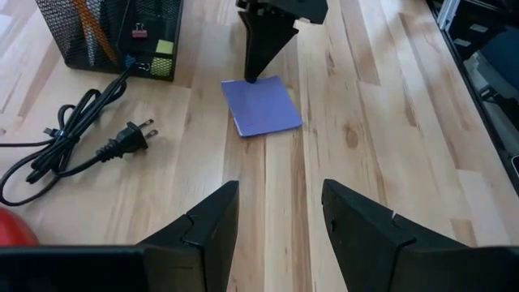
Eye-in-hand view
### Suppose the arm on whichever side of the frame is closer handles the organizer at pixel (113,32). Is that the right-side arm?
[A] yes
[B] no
[B] no

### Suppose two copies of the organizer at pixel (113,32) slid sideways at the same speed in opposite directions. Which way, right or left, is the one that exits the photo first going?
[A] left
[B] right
[A] left

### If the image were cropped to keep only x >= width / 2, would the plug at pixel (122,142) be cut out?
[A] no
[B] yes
[B] yes

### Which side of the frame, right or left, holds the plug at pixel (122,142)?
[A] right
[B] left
[B] left

